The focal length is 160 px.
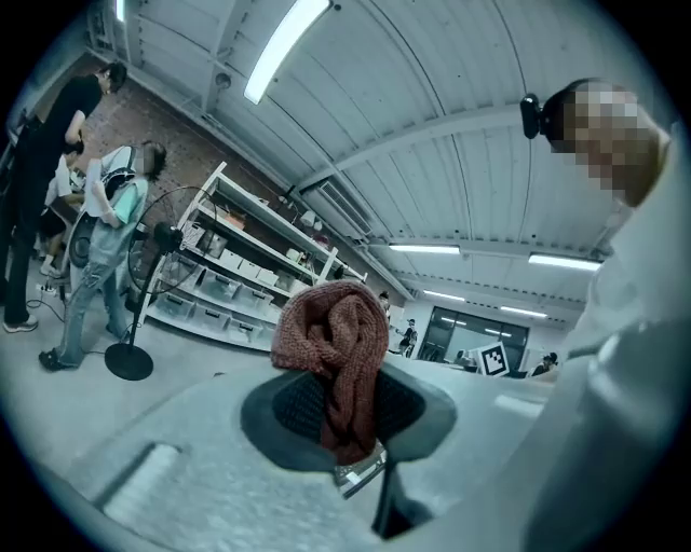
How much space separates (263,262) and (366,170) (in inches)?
81.90

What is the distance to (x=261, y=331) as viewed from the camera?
77.44 inches

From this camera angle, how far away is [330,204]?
2.574m

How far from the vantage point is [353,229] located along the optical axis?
3051 millimetres

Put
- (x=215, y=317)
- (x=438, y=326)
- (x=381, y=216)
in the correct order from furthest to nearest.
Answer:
1. (x=438, y=326)
2. (x=381, y=216)
3. (x=215, y=317)

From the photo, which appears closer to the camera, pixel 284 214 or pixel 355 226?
pixel 284 214

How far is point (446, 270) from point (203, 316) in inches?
183.26

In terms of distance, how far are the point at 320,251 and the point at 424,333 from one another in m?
4.877

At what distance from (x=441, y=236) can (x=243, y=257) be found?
3277 mm

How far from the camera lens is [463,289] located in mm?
3703

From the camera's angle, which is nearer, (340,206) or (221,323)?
(221,323)

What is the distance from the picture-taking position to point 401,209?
2463mm

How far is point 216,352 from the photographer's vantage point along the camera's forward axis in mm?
1524

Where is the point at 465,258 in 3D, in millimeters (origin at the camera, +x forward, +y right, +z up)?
(2745, 2353, 265)

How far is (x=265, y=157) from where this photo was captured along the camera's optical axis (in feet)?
7.803

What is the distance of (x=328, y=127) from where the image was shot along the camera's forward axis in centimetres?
154.0

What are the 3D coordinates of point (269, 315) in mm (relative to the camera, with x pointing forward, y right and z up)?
(2076, -1040, -601)
